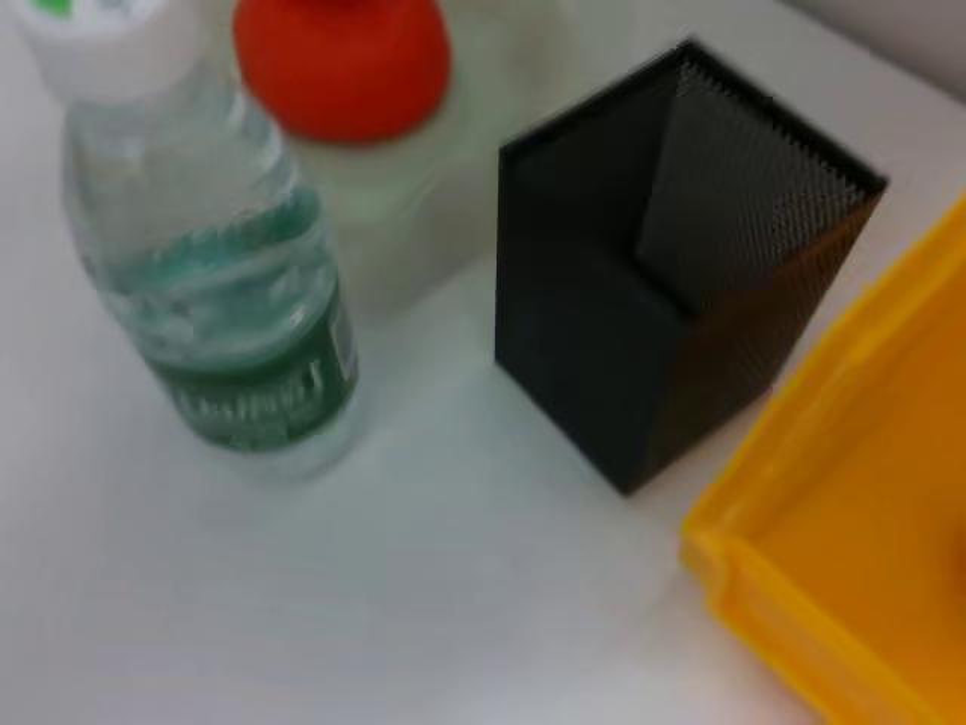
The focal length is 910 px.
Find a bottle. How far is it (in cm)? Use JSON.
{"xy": [192, 207], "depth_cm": 20.2}
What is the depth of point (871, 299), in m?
0.20
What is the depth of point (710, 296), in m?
0.32
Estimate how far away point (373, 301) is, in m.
0.34
